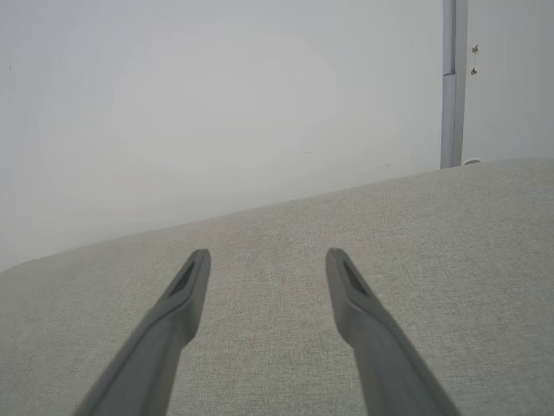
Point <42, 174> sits 61.7 cm from the camera.
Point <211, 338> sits 25.7 cm from the camera.
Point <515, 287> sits 23.5 cm from the camera.
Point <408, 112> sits 55.1 cm from the camera.
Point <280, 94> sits 53.4 cm from the camera.
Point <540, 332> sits 20.2 cm from the camera.
